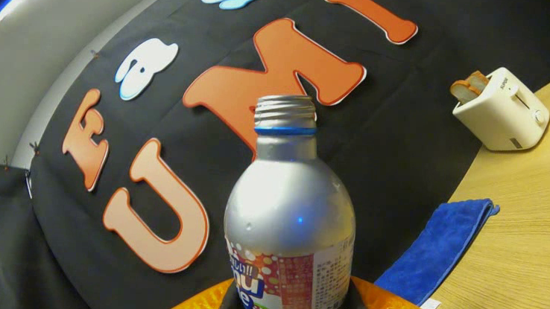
- I'm trying to tell which is farther from the camera, pixel (296, 287) or pixel (416, 161).
- Between pixel (296, 287) and pixel (416, 161), the more distant from the lens is pixel (416, 161).
- If I'm looking through this camera, how far away is pixel (150, 205) (m)?
- The camera sees pixel (150, 205) at a depth of 0.473 metres.
- Please report the distance between the lens and pixel (361, 246). Use m.
- Looking through the camera, pixel (361, 246) is about 0.425 metres away.
- What's the range from the camera to pixel (399, 80) (m)?
- The distance between the camera and pixel (399, 80) comes out to 0.487 metres.
- Work out how far pixel (180, 22) is from the camera's viewpoint. Use m.
- Pixel (180, 22) is at a depth of 0.639 metres.
- Tell me how far into the scene pixel (329, 243) sits, measured from the camera. Use m.
- Pixel (329, 243) has a depth from the camera of 0.084 metres.
- Estimate the true distance between pixel (180, 22) and pixel (361, 246). Use m.
- Between pixel (180, 22) and pixel (361, 246), the distance is 0.896 metres.
